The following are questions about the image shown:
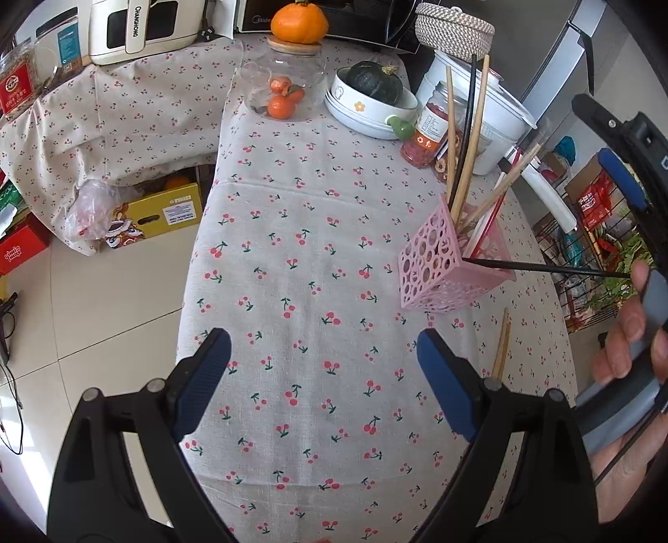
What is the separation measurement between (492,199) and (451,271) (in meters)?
0.090

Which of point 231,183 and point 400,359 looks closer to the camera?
point 400,359

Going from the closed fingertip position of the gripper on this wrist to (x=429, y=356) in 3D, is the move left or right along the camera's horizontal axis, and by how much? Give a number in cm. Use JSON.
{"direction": "right", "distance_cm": 4.6}

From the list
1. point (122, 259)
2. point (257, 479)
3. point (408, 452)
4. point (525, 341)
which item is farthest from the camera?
point (122, 259)

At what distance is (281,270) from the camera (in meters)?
0.243

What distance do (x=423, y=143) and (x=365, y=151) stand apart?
9.3cm

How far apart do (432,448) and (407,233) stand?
0.250m

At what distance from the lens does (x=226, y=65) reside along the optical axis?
1.176ft

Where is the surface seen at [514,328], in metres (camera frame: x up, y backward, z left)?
(-0.092, -0.280, -0.271)

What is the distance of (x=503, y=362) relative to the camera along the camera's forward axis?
0.799 ft

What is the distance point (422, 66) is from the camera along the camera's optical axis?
531mm

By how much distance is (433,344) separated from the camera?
9.6cm

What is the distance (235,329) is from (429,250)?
0.605ft

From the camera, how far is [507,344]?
25.9cm

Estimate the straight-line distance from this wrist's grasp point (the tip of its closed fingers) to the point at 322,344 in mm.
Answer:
95

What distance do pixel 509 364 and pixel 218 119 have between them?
2.189 ft

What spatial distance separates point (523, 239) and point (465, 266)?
1.190 feet

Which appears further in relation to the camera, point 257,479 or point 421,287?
point 421,287

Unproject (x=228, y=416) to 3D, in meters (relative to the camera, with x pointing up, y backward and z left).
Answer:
(-0.122, -0.167, 0.074)

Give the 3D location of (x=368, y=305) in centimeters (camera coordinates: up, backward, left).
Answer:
(-4.2, -24.7, -4.5)

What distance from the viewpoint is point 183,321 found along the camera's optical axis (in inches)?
7.88

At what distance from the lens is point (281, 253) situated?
0.251 metres

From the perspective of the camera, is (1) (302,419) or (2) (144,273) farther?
(2) (144,273)

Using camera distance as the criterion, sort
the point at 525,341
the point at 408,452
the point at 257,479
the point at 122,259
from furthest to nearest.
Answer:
the point at 122,259 → the point at 525,341 → the point at 408,452 → the point at 257,479

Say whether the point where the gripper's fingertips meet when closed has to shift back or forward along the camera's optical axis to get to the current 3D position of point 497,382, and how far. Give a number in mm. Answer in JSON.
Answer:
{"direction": "back", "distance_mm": 63}

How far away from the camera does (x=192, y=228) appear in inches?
22.60

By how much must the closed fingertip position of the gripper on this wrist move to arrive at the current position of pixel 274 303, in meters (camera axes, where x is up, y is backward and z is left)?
(-0.002, -0.094, 0.043)
